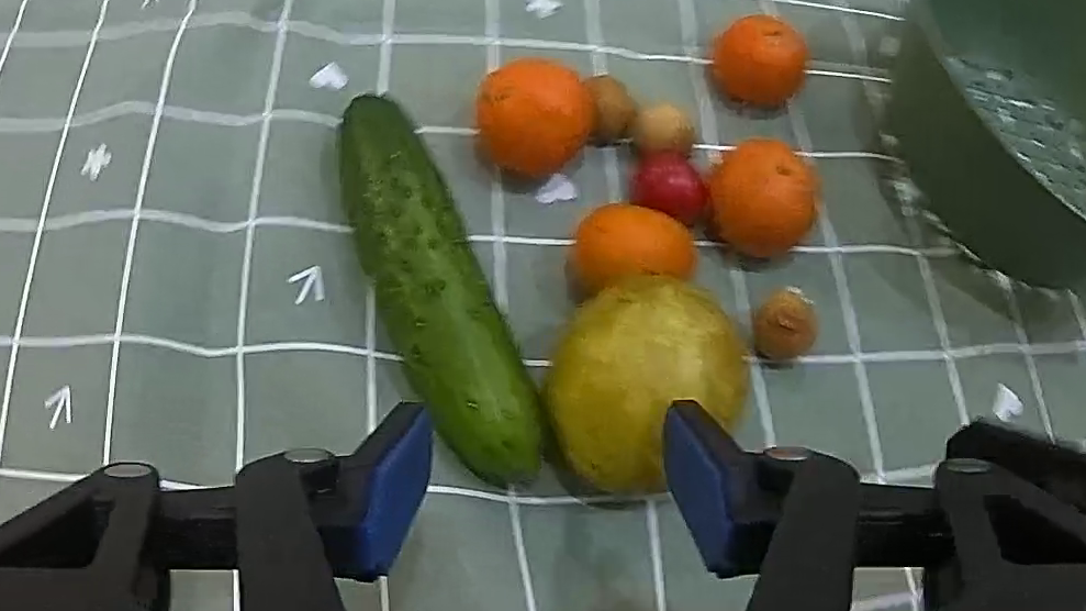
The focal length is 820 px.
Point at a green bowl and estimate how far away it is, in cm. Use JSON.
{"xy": [1052, 133], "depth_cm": 40.7}
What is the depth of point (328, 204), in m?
0.305
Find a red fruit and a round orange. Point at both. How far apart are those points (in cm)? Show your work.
Red fruit: at (662, 182), depth ≈ 31.7 cm
Round orange: at (534, 108), depth ≈ 30.3 cm
Difference in the image plane ≈ 5.7 cm
Depth difference = 31.7 - 30.3 = 1.4 cm
Straight-line distance = √(difference in the image plane² + depth difference²) = √(5.7² + 1.4²) = 5.9 cm
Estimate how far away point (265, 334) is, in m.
0.273
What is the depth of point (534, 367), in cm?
28.8
